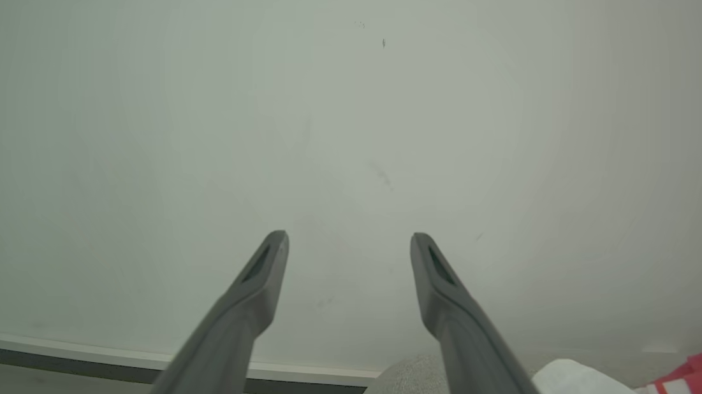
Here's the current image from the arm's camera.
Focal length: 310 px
Prompt: Tell me the distance from the viewpoint to the spot at pixel <605, 202>. (Unit: centimeters) A rough figure will do. Tell me briefly.
Response: Depth: 44 cm.

Prompt: How far from the camera would you say the pale wall located at <354, 95> is? (Unit: centimeters) A rough figure will do. Tell me briefly.
Response: Roughly 40 cm.

Prompt: Figure out whether the spot at pixel <267, 344> or the spot at pixel <124, 77> is nearer the camera. Tell me briefly.
Response: The spot at pixel <124, 77>, by the look of it.

Prompt: In the actual world, the spot at pixel <124, 77> is how far from the pale wall located at <354, 95>? (Unit: centimeters) A rough figure will do. Tell me briefly.
Response: ~28 cm

Prompt: Which of the spot at pixel <247, 212> and the spot at pixel <371, 367> is at the greater distance from the camera? Tell me briefly.
Response: That would be the spot at pixel <371, 367>.

Prompt: Let me know the depth of the spot at pixel <562, 163>. (Unit: centimeters) A rough figure will do. Tell me briefly.
Response: That's 42 cm.

